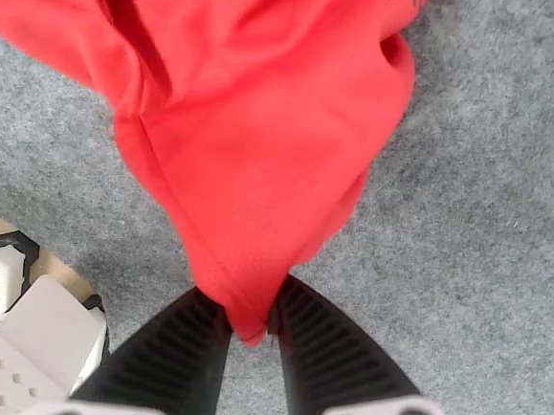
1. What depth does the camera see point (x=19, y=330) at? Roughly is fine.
Around 18 cm.
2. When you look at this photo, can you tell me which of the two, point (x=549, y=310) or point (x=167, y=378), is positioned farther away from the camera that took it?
Point (x=549, y=310).
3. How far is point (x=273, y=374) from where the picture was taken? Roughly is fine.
Around 27 cm.
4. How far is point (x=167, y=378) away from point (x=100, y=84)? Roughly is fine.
Around 12 cm.
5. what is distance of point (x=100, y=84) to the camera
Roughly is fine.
Around 17 cm.
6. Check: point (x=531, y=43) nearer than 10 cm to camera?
No.
